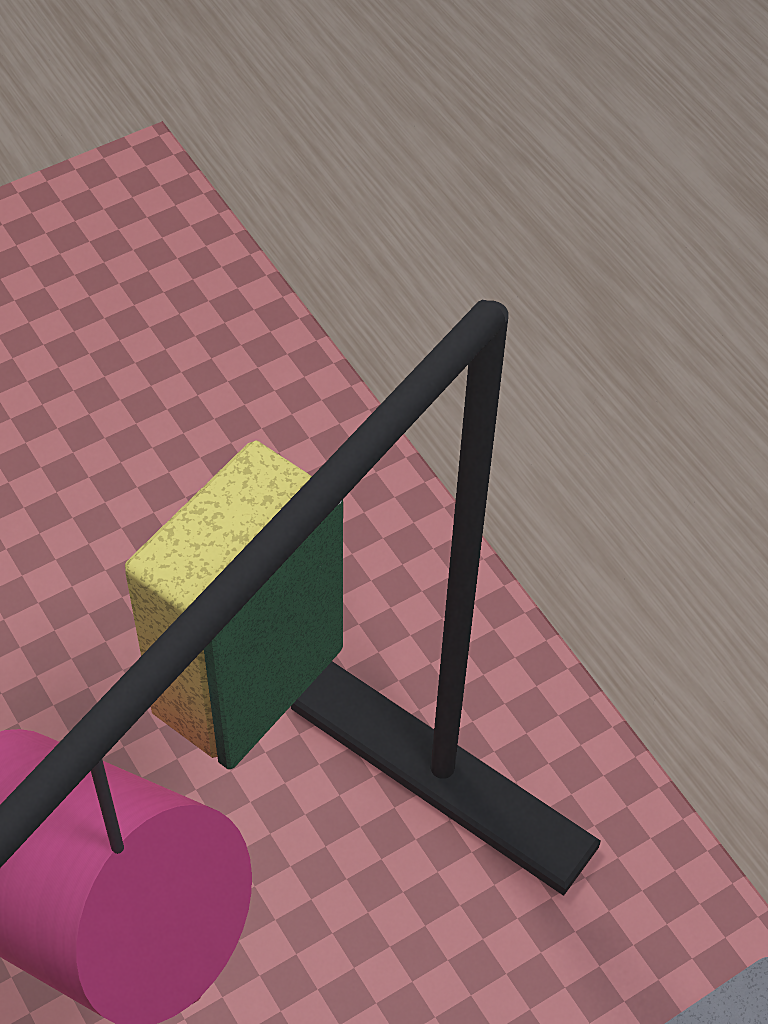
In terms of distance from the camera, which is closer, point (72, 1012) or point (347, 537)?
point (72, 1012)

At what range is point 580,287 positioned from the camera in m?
2.195

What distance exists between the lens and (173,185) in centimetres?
107.2

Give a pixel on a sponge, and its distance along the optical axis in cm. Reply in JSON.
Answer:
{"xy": [265, 626], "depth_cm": 54.9}

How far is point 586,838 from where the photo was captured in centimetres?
82.6

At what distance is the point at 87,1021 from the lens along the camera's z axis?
786mm

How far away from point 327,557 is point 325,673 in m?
0.318

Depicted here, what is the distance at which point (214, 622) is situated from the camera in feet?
1.647

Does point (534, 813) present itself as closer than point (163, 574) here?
No

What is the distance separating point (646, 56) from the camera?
2432 mm

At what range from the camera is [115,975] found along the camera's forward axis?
21.75 inches

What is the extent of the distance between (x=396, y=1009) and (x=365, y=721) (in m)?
0.138

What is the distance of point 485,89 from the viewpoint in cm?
239.0

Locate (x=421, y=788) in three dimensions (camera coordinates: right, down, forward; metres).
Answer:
(0.018, 0.131, 0.840)

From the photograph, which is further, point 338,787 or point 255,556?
point 338,787

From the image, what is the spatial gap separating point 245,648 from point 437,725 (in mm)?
271

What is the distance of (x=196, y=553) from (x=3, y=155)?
188.4 cm

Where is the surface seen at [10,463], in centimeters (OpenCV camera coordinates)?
(-20.0, -2.6, 95.4)
